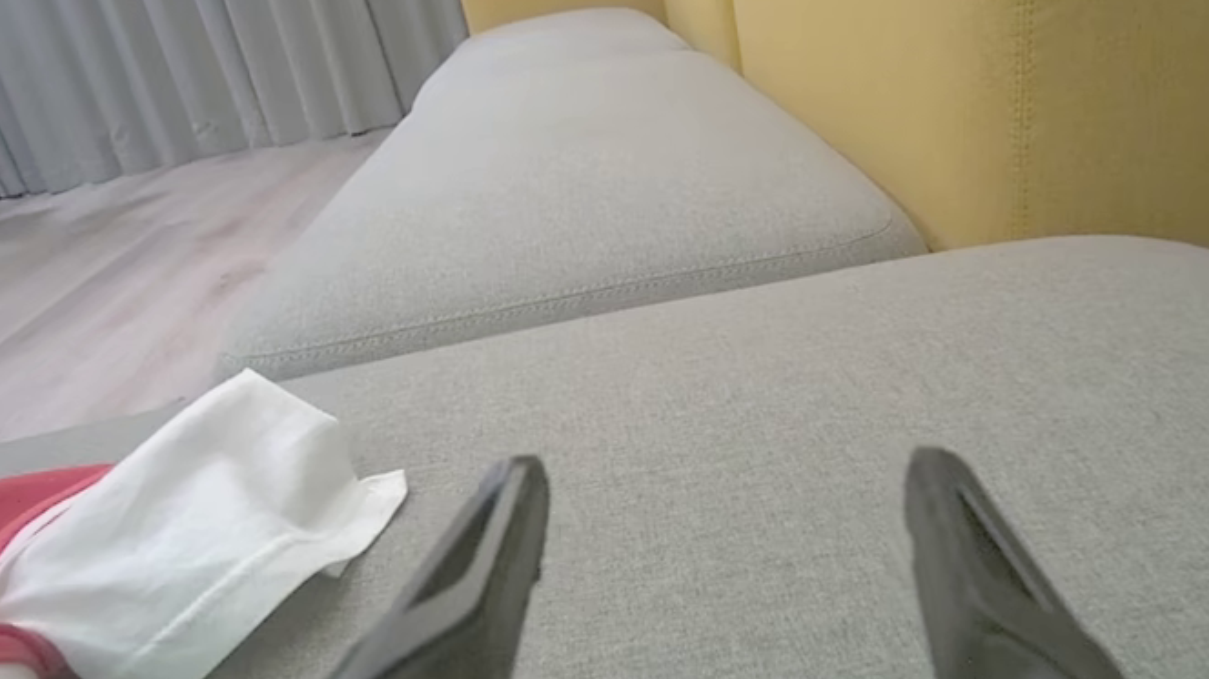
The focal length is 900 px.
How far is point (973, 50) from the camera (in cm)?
61.0
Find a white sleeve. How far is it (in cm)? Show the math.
Location: (230, 512)
Opposite edges: (60, 651), (340, 426)
Size in pixels = √((340 − 60)² + (651 − 426)²) = 359 px
Physical size ≈ 11.0 cm
Depth = focal length × physical size ÷ size in pixels = 900 × 11.0 ÷ 359 = 27.6 cm
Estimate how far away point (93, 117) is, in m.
3.300
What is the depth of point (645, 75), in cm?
127.1
